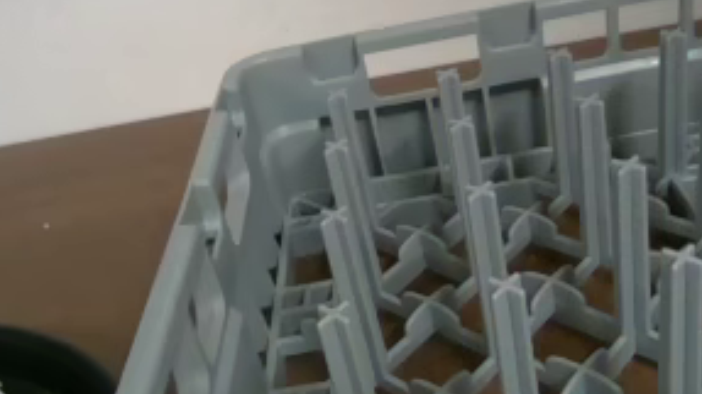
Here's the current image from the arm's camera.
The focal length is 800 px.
Input: Depth of the point at (106,243) from the viewer?
Output: 49.5 centimeters
Input: what's the real distance the point at (42,187) to the point at (634,307)
Output: 43.3 centimeters
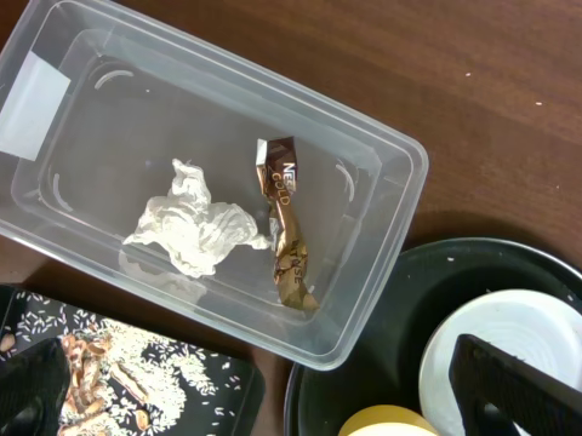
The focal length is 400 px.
Input: Depth of the point at (486,362) from the viewer?
Output: 8.5 centimeters
Input: what's the real distance the point at (340,350) to the point at (52,176)
Output: 30.9 centimeters
